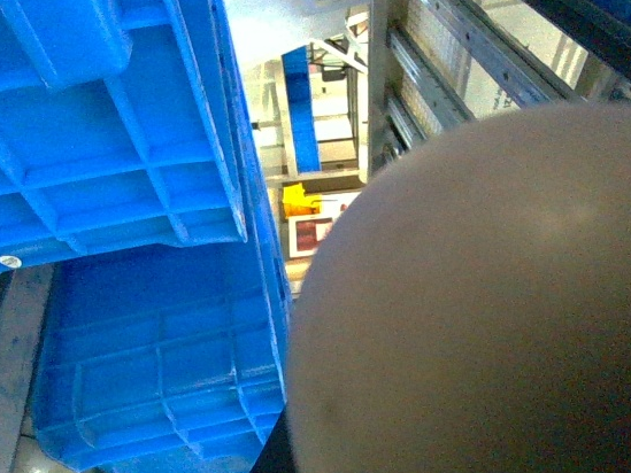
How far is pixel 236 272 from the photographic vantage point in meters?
0.346

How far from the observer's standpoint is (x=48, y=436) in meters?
0.290

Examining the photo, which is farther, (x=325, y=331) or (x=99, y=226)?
(x=99, y=226)

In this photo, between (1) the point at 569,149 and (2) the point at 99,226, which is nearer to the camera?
(1) the point at 569,149

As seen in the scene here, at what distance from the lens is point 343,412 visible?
0.214 feet

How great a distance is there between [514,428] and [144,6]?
0.474 feet

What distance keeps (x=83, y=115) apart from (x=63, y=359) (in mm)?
215

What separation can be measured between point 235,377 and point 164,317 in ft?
0.229

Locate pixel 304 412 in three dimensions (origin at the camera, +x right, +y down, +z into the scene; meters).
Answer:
(-0.002, 0.028, 0.070)

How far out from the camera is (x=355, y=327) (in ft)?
0.217

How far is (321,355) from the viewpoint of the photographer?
0.069 metres

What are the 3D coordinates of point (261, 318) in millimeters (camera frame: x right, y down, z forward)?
(-37, 57, 317)

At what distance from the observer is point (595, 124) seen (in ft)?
0.211

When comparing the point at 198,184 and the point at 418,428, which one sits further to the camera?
the point at 198,184

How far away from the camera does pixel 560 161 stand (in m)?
0.062

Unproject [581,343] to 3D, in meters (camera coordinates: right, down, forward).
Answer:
(0.031, 0.013, 0.053)

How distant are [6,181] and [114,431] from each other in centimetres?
20.1

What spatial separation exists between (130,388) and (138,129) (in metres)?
0.199

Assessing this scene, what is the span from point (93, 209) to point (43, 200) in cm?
1.8

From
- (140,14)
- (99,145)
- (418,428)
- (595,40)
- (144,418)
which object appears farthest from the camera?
(595,40)

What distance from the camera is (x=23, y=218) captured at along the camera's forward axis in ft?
0.621

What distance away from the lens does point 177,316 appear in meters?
0.324

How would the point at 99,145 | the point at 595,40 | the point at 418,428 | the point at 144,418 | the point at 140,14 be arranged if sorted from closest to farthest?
the point at 418,428, the point at 140,14, the point at 99,145, the point at 144,418, the point at 595,40
